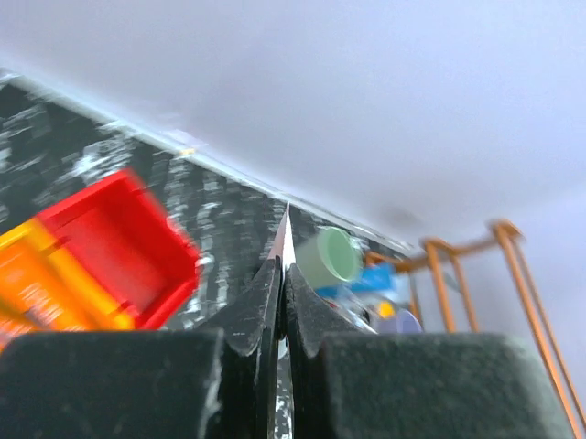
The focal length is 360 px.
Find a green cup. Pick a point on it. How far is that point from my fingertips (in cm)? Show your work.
Where the fingertips would meet: at (281, 267), depth ≈ 14.9 cm
Green cup: at (320, 261), depth ≈ 51.5 cm
Ahead = object depth - fingertip depth = 51.5 - 14.9 = 36.6 cm
Right of the fingertips ≈ 5.1 cm
Down from the fingertips ≈ 3.7 cm
Distance = √(ahead² + right² + down²) = √(36.6² + 5.1² + 3.7²) = 37.1 cm
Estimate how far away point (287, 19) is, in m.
0.459
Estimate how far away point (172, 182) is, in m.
0.576
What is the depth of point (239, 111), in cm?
58.6
